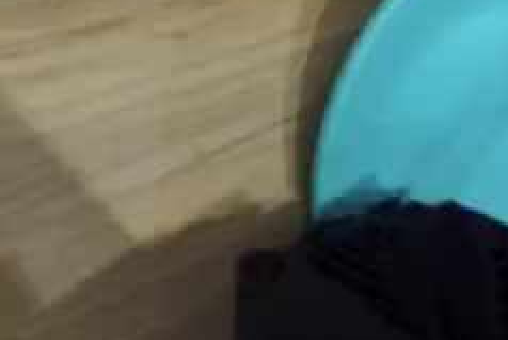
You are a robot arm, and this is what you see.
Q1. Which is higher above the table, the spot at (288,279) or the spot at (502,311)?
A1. the spot at (502,311)

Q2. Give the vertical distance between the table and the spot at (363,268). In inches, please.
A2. 2 in

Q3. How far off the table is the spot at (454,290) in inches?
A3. 2 in

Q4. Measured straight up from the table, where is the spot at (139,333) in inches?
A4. 0 in

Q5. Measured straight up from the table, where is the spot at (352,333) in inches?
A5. 2 in

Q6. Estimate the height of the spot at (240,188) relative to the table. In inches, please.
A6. 0 in

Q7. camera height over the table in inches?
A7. 5 in

